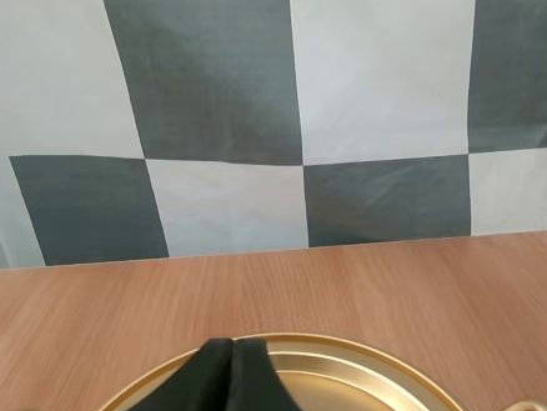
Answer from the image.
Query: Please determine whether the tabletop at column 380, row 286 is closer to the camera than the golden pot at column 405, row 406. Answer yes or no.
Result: no
